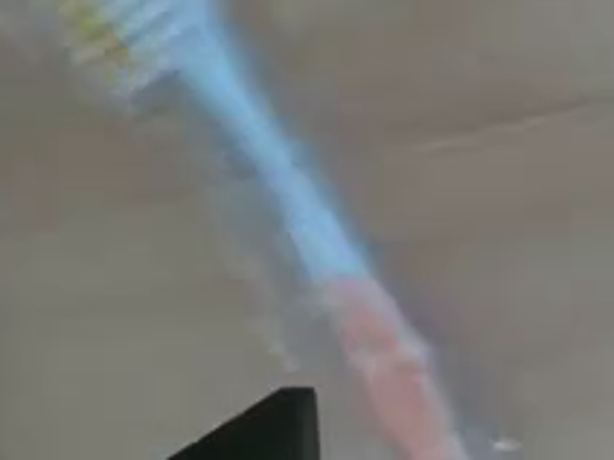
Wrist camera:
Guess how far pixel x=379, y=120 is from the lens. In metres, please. 0.133 metres
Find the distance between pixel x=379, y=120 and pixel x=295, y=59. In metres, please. 0.014 metres
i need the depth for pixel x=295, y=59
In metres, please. 0.132 metres
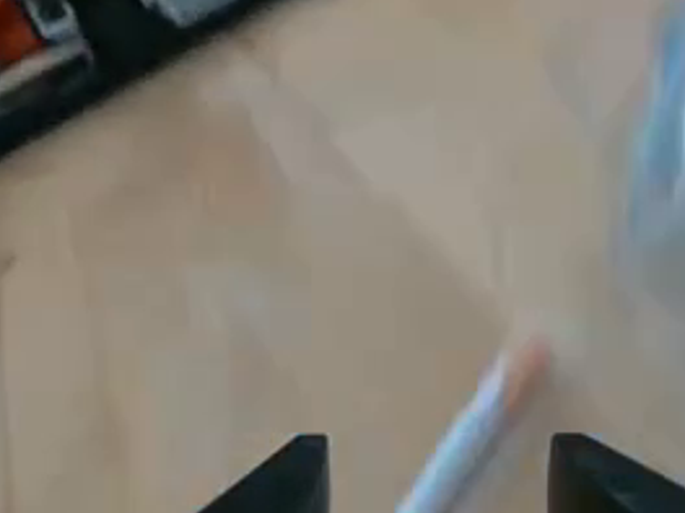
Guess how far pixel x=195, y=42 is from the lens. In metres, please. 0.605 metres
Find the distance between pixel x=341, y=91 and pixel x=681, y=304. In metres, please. 0.253 metres
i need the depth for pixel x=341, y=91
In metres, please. 0.465 metres
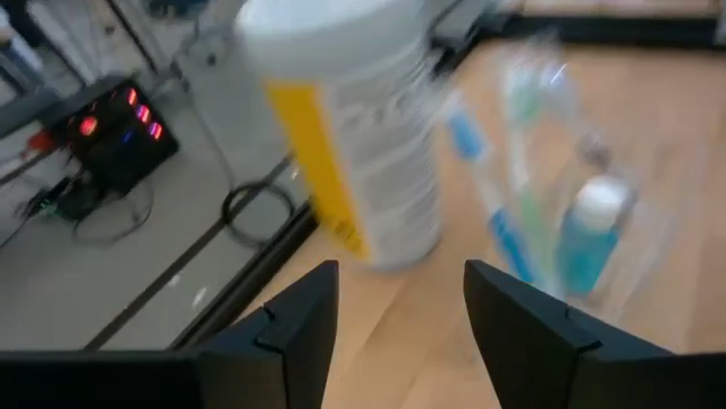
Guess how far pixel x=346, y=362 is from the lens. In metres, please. 0.275 metres
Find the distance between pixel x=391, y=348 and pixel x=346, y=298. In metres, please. 0.059 metres
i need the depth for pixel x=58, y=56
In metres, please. 2.356 metres
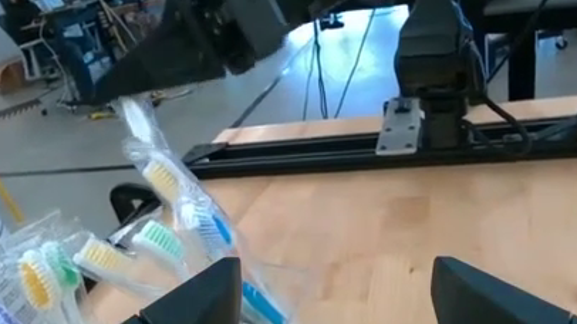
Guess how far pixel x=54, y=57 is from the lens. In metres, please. 4.516 metres
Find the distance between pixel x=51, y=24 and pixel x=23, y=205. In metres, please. 2.252 metres
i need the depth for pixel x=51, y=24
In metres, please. 4.386 metres
